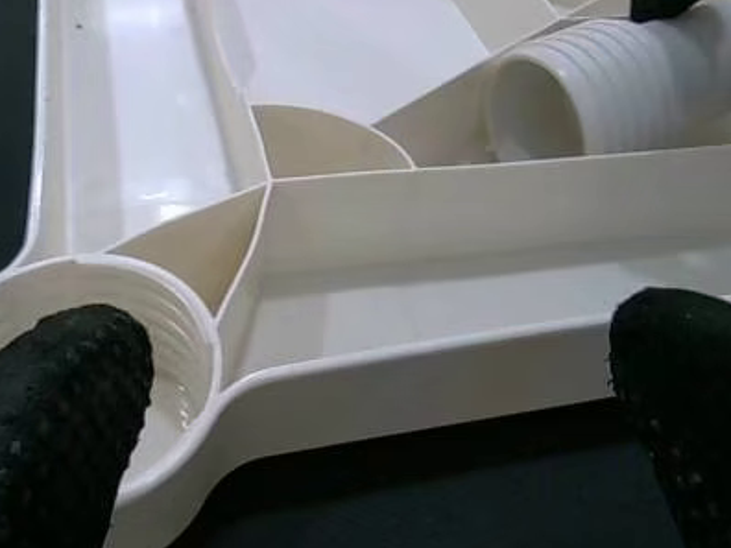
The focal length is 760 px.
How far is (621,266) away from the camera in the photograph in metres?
0.225

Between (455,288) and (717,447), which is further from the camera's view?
(455,288)

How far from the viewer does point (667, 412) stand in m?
0.088

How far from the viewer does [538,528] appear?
0.162m

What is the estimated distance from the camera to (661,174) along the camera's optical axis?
0.215 m

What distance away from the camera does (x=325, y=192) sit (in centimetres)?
18.4

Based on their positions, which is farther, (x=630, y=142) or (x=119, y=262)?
(x=630, y=142)

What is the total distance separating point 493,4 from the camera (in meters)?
0.298

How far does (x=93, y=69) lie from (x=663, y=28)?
7.13 inches

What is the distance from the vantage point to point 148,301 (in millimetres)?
146

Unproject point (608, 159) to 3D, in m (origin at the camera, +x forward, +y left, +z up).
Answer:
(0.205, -0.066, 0.031)

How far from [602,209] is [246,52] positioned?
0.443 feet

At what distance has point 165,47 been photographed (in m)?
0.264

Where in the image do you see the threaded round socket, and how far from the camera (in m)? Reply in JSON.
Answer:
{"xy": [63, 347], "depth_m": 0.078}

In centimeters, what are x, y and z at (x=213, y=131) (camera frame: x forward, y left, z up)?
(23.7, 4.8, 4.6)

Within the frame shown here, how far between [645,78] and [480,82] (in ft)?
0.156

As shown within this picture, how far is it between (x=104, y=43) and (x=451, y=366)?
0.586 feet

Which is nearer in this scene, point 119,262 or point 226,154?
point 119,262
